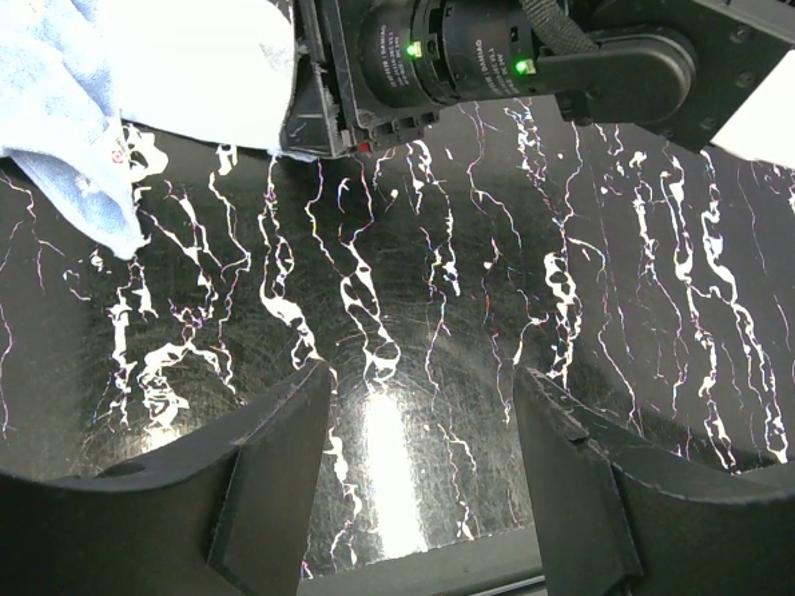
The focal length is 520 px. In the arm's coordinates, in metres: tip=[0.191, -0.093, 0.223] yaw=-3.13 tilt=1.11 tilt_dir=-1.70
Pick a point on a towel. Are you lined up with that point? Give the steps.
Towel: at (189, 60)
Where the gripper would land if it went straight down: (335, 409)
Offset right in the image ~ -0.116 m
Offset up in the image ~ 0.235 m
Image right, in the arm's axes = (cos(yaw), sin(yaw)) = (cos(-3.13), sin(-3.13)) = (-1.000, -0.012)
Image up, in the arm's axes = (-sin(yaw), cos(yaw)) = (0.012, -1.000)
Move = offset right * image right + offset up * image up = -0.116 * (-1.000, -0.012) + 0.235 * (0.012, -1.000) = (0.119, -0.234) m
Goal = tip + move = (0.191, -0.093) + (0.119, -0.234) = (0.310, -0.327) m
Distance to move = sqrt(0.119**2 + (-0.234)**2) = 0.263 m
Lined up (within 0.02 m)? 0.263 >= 0.02, so no
